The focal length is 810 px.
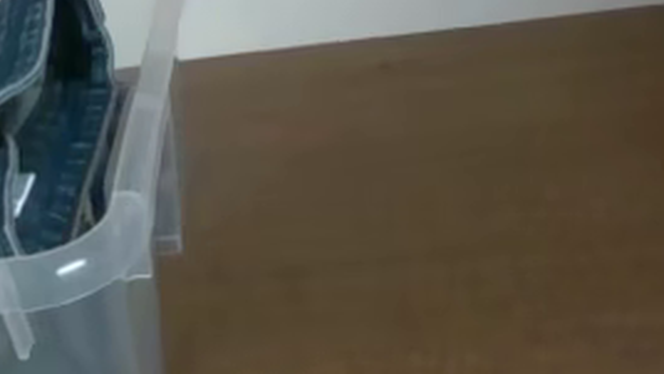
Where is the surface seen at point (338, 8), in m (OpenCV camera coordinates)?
(0.003, -0.133, 0.608)

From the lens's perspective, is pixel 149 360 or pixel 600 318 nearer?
pixel 149 360

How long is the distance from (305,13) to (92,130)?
0.302 m

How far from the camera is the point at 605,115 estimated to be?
20.12 inches

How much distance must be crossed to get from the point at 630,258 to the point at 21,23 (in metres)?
0.290

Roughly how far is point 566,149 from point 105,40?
0.265 metres

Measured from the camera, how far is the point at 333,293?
14.90 inches

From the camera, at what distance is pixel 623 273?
388 mm

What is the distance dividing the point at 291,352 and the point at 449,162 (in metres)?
0.171

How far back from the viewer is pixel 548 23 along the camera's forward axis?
634 mm

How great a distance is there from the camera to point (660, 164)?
46.2 cm

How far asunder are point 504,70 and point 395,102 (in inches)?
3.28

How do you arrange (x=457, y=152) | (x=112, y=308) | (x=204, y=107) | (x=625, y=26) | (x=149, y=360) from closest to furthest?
(x=112, y=308) < (x=149, y=360) < (x=457, y=152) < (x=204, y=107) < (x=625, y=26)

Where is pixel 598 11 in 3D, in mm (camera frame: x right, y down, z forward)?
(193, -132, 642)

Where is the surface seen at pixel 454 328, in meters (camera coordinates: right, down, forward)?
(0.049, 0.059, 0.358)

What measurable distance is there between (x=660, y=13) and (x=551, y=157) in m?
0.229

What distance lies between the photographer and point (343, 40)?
62.2 centimetres

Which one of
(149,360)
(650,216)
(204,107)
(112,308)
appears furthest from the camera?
(204,107)

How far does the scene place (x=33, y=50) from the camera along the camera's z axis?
30.0 centimetres

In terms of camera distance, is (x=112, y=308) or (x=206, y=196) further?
(x=206, y=196)

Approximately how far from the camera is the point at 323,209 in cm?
43.5

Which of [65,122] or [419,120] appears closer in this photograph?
[65,122]

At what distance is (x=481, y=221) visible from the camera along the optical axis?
424 mm
